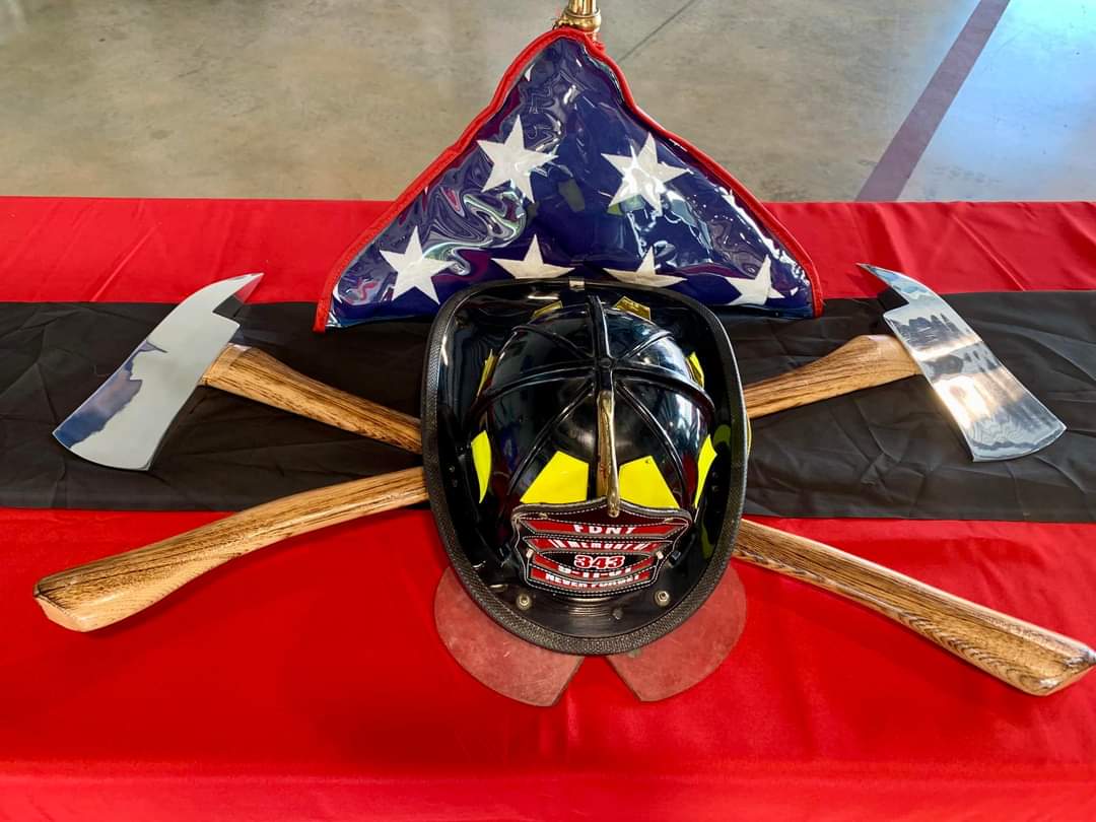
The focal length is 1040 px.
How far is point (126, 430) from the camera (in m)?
1.113
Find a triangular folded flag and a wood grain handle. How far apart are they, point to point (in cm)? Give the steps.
Triangular folded flag: pixel (570, 207), depth ~ 115.7 cm
Wood grain handle: pixel (211, 550), depth ~ 98.7 cm
Offset in the image plane ~ 49.7 cm
Depth offset = 115.7 - 98.7 = 17.0 cm
Distance = sqrt(offset in the image plane**2 + depth offset**2) = sqrt(49.7**2 + 17.0**2) = 52.5 cm
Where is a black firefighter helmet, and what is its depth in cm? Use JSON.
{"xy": [585, 457], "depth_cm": 88.8}
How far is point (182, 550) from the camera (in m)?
0.986
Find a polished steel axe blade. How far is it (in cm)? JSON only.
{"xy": [154, 382], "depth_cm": 113.3}
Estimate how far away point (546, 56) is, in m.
1.111
